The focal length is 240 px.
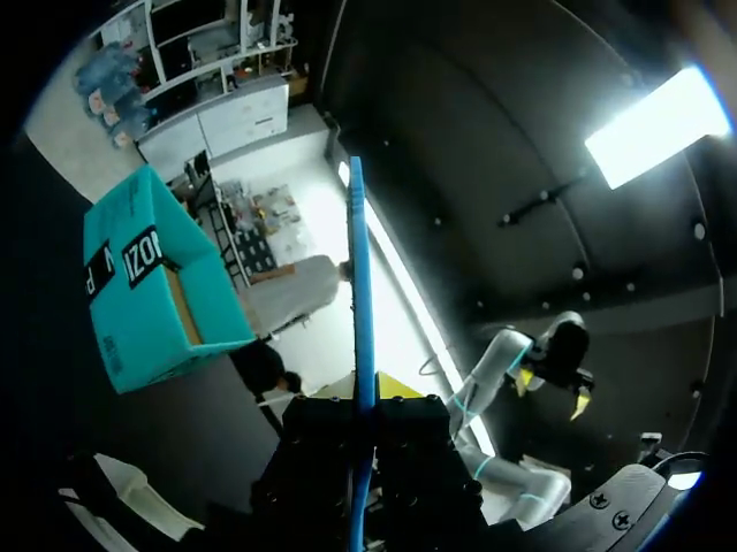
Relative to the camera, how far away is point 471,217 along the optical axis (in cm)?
262.8

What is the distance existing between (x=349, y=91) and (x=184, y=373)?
13.386 ft

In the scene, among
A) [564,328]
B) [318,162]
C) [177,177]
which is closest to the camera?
[564,328]

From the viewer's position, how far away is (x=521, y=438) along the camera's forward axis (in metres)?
3.087

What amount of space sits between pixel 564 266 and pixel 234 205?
401.0 cm

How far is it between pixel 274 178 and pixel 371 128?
173.0 cm

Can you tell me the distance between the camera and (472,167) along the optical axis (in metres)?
2.245

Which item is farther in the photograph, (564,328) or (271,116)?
(271,116)

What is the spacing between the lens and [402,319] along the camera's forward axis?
134.37 inches

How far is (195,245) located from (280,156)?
3.295 meters

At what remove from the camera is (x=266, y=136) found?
265.1cm

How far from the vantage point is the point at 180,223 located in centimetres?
38.7

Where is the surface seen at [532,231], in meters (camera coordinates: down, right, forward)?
(-0.495, 1.604, 1.963)

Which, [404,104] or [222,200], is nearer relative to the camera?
[404,104]

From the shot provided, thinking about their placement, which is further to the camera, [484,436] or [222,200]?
[484,436]

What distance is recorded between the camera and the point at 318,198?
3492 millimetres

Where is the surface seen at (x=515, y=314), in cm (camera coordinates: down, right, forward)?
(37.1, 166.9, 240.4)

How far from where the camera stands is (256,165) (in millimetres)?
2974

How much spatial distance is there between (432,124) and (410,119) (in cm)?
38.5

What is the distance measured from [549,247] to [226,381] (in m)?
2.577

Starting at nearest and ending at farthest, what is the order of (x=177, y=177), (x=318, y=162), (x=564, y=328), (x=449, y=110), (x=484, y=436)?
(x=564, y=328)
(x=449, y=110)
(x=177, y=177)
(x=484, y=436)
(x=318, y=162)

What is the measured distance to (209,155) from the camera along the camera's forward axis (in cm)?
233.4

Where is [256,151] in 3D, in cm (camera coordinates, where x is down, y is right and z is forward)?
(-177.9, -153.1, 270.2)
